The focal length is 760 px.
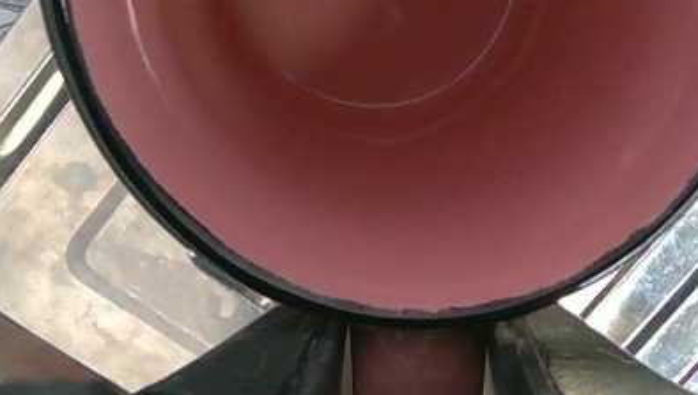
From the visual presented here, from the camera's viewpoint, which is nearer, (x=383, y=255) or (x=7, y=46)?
(x=383, y=255)

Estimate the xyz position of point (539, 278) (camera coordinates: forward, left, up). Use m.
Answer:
(0.097, -0.025, -0.011)

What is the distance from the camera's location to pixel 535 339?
9.1 cm

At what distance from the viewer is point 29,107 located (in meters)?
0.20

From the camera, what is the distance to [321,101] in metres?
0.14

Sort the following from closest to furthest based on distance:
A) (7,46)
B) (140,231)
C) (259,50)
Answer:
(259,50) → (7,46) → (140,231)

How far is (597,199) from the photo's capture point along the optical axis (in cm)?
10.2

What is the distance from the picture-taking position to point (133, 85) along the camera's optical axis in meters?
0.10

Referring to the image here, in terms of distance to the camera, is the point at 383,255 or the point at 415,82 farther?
the point at 415,82

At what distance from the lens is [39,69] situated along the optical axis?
0.639 ft

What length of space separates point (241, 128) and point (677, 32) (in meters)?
0.07

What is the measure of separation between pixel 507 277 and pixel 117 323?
0.500 feet

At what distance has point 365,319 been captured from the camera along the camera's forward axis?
0.316 feet

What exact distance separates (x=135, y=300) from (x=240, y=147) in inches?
4.84

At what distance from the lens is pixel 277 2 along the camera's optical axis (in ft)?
0.43

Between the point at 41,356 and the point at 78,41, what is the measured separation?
0.16m

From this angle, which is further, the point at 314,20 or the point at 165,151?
the point at 314,20

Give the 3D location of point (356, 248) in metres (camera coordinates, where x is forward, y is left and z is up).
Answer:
(0.106, -0.001, -0.007)

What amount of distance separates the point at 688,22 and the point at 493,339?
0.05 metres

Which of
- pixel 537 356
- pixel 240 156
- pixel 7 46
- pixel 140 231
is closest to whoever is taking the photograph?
pixel 537 356

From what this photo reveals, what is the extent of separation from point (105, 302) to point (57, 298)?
13 mm

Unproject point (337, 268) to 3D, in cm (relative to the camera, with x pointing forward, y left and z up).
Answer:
(10.1, 0.1, -0.9)

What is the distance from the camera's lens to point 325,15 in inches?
5.28
